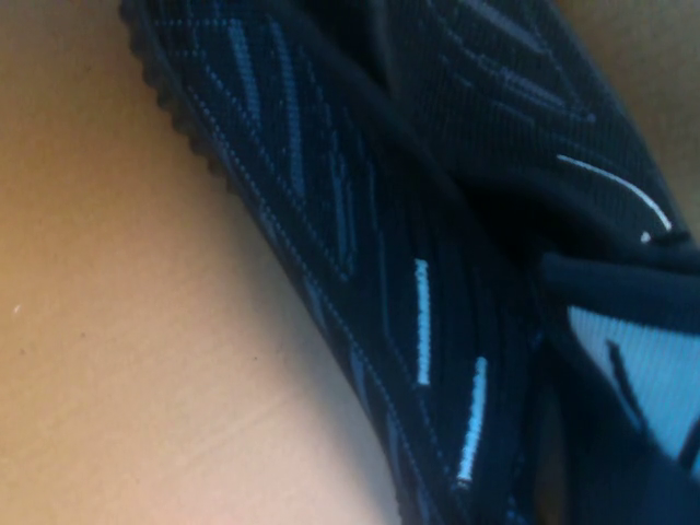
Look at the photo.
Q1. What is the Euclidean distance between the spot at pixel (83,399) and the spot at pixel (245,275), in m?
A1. approx. 0.063 m

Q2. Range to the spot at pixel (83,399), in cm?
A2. approx. 20.7 cm

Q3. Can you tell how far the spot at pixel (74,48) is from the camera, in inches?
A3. approx. 8.1 in

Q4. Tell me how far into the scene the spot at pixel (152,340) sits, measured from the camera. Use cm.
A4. approx. 21.1 cm

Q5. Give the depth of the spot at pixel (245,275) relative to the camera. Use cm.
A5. approx. 21.6 cm

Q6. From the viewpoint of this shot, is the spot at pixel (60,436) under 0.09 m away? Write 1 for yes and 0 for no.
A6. 0

